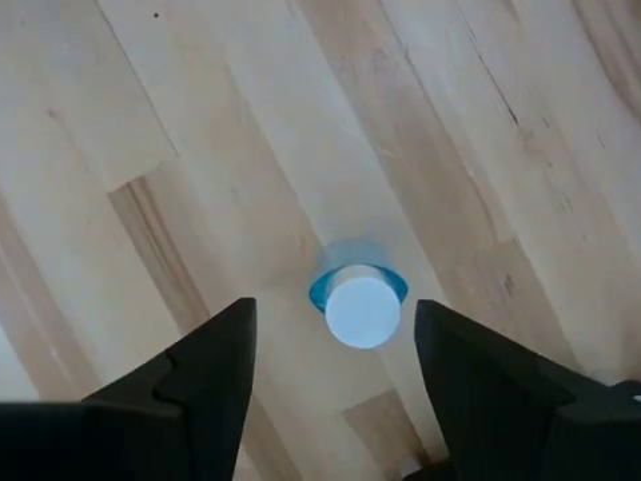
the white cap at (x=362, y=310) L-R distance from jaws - 0.4 inches right.
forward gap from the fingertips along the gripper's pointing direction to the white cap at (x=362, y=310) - 0.8 inches.
